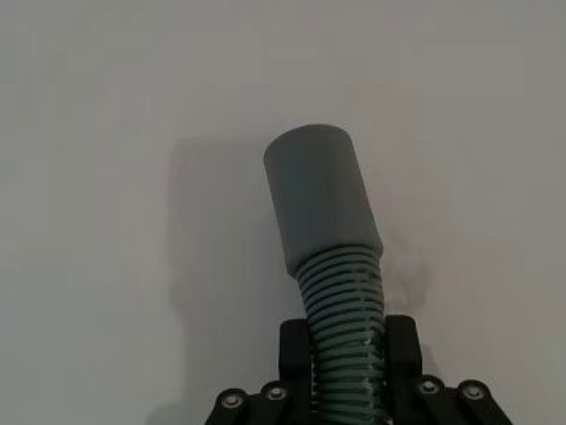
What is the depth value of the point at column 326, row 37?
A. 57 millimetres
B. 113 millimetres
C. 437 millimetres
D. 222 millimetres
D.

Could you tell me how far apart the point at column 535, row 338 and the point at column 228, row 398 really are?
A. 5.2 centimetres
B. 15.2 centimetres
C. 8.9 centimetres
C.

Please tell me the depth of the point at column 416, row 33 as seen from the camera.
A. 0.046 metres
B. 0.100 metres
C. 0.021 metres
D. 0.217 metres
D.

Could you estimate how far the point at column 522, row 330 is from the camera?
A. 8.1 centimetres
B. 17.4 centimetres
B.

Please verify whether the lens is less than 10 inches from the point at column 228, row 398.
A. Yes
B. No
A.

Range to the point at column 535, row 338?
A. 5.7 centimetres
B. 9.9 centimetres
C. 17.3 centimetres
C.

